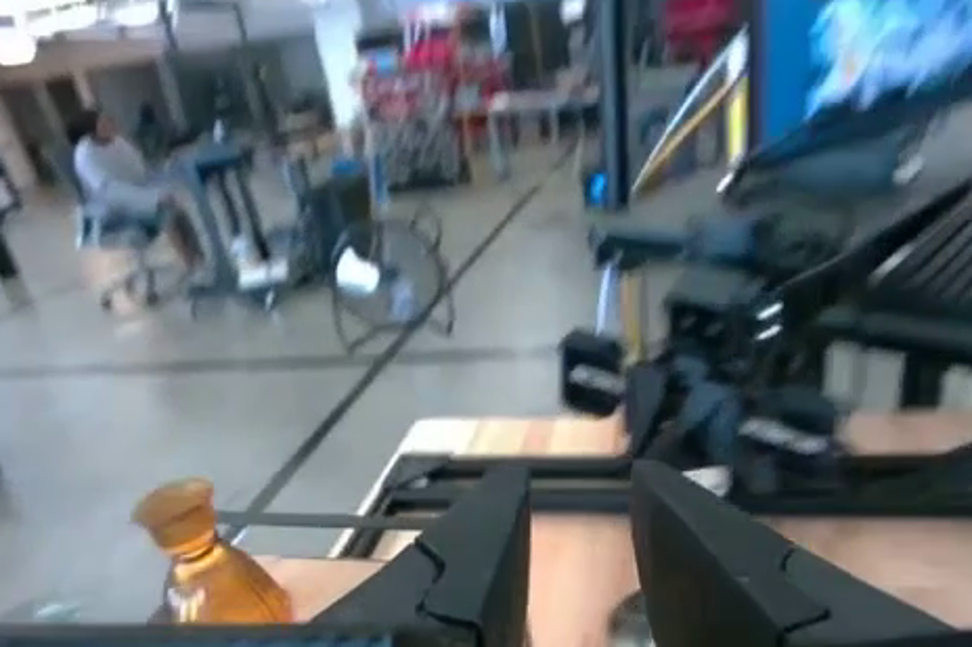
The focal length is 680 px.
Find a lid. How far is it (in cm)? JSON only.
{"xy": [177, 516], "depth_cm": 33.3}
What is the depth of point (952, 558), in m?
0.493
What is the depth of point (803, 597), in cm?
6.3
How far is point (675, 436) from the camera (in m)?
0.403
